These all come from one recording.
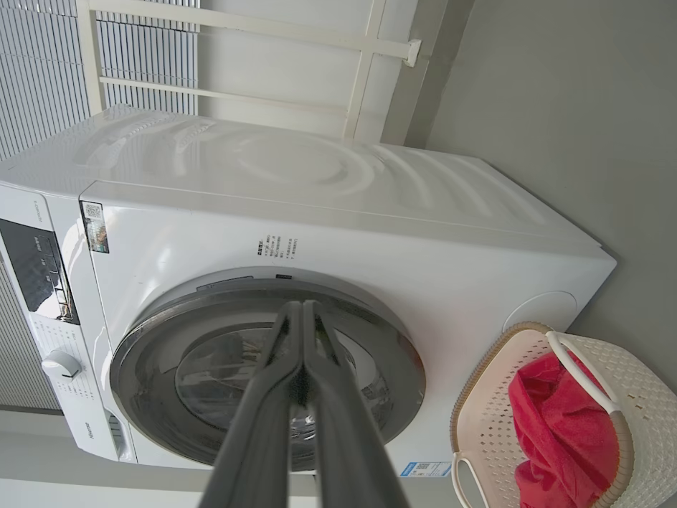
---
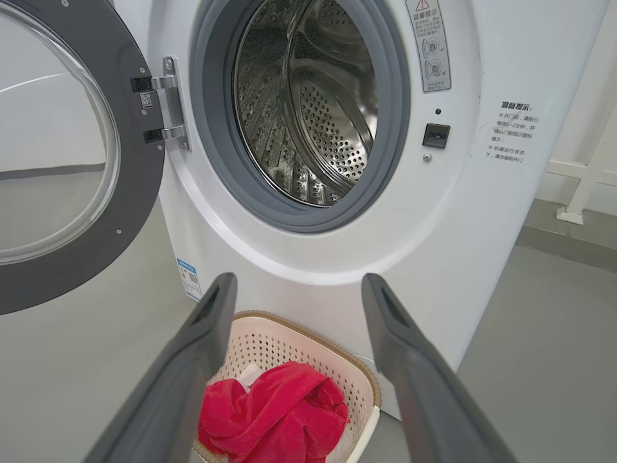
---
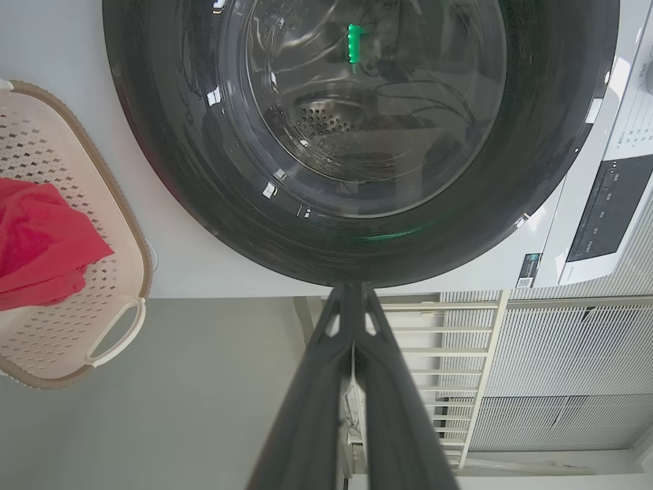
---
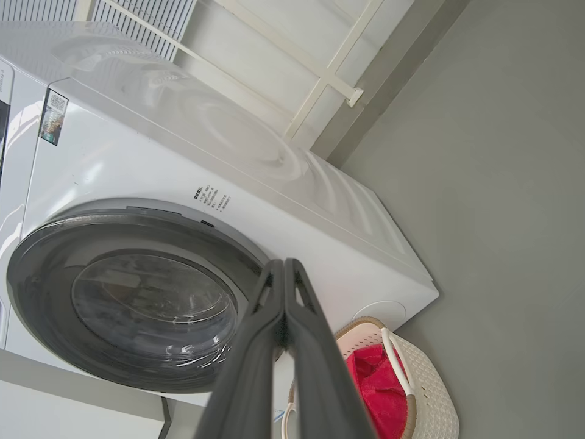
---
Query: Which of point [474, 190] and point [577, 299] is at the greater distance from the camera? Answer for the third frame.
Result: point [577, 299]
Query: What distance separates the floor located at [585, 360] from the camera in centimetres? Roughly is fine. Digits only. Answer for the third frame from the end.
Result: 63
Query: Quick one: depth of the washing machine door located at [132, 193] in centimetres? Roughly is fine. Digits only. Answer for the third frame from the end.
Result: 48
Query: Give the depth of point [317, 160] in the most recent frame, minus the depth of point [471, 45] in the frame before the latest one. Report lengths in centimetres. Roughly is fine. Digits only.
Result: 43
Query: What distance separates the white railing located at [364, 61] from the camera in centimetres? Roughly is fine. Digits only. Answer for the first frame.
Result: 103
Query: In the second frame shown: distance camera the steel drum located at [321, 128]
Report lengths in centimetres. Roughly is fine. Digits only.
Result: 70
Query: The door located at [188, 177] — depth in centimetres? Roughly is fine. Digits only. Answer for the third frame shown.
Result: 38
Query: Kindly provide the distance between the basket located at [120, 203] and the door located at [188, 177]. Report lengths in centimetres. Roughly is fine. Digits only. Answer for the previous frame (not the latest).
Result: 13
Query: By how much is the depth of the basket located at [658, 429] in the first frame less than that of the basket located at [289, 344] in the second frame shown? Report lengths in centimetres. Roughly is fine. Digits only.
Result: 17
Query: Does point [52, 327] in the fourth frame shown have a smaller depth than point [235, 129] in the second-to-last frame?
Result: no
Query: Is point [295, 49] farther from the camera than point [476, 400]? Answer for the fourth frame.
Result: yes
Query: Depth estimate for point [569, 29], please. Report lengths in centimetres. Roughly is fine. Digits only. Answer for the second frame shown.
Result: 22
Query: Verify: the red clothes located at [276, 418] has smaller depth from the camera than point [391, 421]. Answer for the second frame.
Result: yes
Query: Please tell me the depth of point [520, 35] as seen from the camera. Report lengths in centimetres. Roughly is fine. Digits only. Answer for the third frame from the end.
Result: 24
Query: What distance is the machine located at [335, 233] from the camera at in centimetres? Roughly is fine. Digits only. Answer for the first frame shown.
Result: 41
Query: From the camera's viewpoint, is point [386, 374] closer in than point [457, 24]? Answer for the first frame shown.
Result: yes
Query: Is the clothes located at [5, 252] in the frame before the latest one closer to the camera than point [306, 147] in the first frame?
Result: yes
